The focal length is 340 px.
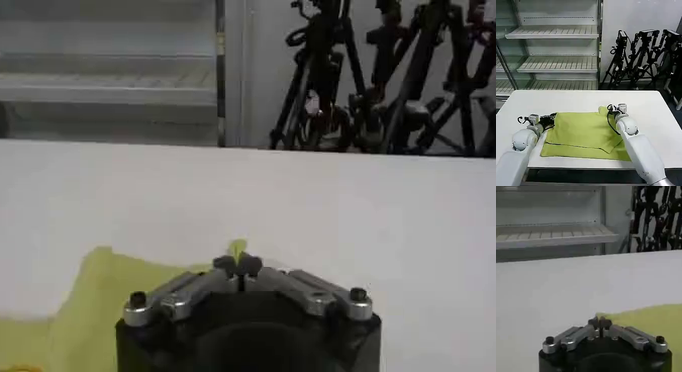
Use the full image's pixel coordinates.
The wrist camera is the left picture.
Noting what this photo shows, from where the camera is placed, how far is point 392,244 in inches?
9.77

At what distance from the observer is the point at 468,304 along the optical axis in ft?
0.667

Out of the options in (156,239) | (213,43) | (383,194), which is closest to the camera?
(156,239)

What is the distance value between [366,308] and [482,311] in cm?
11.3

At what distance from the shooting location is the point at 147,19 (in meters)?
1.045

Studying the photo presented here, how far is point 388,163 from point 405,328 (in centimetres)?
20.1

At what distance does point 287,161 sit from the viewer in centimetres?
35.0

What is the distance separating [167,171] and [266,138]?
103.6 cm

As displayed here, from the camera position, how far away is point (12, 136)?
1240 millimetres

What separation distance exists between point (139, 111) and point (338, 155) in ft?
3.158

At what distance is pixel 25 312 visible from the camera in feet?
0.605

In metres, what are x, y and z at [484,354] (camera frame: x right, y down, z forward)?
(0.122, 0.087, 0.176)

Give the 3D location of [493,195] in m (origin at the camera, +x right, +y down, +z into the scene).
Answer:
(0.218, 0.009, 0.308)

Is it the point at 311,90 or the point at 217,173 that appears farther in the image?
the point at 311,90

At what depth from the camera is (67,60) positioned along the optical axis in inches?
41.11

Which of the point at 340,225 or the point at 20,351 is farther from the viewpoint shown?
the point at 340,225

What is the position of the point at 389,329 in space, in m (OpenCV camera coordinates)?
(0.078, 0.079, 0.186)

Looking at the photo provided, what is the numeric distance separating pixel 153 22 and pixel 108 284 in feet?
3.433

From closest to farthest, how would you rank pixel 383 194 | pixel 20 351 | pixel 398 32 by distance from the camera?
1. pixel 20 351
2. pixel 383 194
3. pixel 398 32

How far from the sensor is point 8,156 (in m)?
0.349

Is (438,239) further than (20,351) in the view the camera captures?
Yes

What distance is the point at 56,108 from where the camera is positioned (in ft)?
3.856

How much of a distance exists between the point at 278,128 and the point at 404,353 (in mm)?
1047
